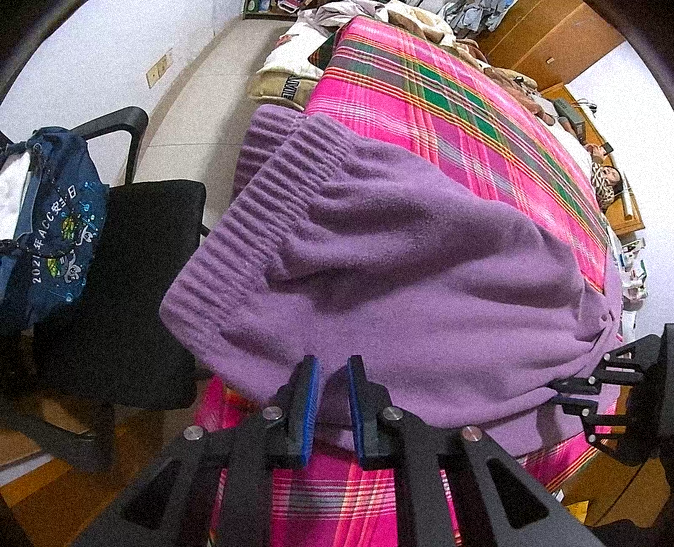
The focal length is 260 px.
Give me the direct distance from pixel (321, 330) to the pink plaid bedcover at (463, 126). Around 10.4 inches.
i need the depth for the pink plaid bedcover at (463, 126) The camera is 8.3 inches from the pink plaid bedcover at (463, 126).
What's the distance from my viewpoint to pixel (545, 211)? I'd say 9.1 inches.
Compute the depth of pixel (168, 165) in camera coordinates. Close to 30.3 inches.
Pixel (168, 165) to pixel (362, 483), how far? They're about 43.9 inches apart.
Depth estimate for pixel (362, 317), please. It's roughly 5.0 inches from the lens.
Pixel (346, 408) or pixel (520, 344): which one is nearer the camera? It's pixel (346, 408).
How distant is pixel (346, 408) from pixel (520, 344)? Looks like 5.2 inches.
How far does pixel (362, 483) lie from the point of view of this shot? Roughly 4.8 inches.
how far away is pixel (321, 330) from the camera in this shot About 4.8 inches from the camera.
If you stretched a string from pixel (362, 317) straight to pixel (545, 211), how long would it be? About 11.5 inches apart.
